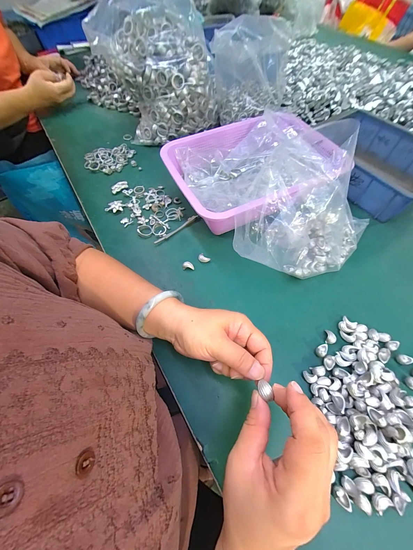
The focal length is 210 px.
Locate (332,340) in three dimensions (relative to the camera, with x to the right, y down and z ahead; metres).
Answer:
(0.174, 0.090, 0.295)

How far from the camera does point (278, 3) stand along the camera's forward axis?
3.434ft

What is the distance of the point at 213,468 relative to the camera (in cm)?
23.8

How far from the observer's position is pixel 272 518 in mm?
133

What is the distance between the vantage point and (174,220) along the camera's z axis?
414 millimetres

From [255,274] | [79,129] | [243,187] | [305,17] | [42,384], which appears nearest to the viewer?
[42,384]

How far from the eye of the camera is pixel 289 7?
1.054 m

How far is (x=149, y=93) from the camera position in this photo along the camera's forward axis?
1.493 feet

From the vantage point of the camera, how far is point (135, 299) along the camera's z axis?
0.844ft

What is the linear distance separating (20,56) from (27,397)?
3.363 ft

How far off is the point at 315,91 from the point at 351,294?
0.643m

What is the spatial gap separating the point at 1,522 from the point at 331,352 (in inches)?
12.90

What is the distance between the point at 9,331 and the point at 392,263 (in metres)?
0.504

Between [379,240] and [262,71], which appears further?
[262,71]

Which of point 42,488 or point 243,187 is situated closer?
point 42,488

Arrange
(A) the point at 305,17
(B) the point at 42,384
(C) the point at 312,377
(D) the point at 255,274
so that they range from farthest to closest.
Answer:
(A) the point at 305,17, (D) the point at 255,274, (C) the point at 312,377, (B) the point at 42,384

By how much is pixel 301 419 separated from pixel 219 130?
48.9cm

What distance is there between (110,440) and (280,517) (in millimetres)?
119

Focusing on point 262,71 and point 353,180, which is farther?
point 262,71

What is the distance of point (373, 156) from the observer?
50.1cm

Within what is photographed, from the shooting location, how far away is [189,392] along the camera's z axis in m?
0.275

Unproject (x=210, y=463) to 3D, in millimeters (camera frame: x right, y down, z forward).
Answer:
(4, 212, 239)

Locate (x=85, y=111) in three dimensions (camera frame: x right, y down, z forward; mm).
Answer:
(-353, -477, 623)
